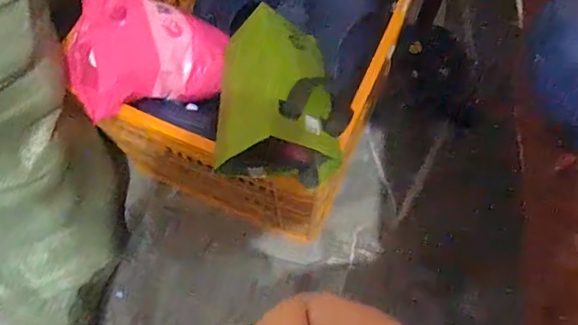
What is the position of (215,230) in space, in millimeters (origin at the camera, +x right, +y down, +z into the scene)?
(-157, 145, 1014)

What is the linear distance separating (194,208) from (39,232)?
326mm

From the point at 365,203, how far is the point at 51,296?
64.2 cm

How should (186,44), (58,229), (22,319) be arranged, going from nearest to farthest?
(186,44) < (58,229) < (22,319)

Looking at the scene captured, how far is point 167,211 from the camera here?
103.4 centimetres

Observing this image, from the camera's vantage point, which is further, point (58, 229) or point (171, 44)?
point (58, 229)

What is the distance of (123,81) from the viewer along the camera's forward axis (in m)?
0.624

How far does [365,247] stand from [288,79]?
1.683 feet

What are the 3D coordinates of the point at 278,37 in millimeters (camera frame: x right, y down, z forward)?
(-14, -174, 651)

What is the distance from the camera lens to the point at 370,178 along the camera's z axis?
102.4cm

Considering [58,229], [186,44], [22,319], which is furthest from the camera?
[22,319]

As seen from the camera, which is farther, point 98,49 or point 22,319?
point 22,319

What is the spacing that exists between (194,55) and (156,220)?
464mm

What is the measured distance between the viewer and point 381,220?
0.995 m

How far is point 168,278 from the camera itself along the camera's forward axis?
0.997 meters

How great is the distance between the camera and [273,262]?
1.009 m

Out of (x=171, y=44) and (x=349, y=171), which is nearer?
(x=171, y=44)

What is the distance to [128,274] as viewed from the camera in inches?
38.95

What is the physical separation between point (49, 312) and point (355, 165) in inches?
26.58

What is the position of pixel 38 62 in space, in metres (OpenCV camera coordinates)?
(-0.320, -0.127, 0.592)

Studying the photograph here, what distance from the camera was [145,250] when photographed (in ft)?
3.314

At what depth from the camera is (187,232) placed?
3.354 ft

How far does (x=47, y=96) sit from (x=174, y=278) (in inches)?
19.86
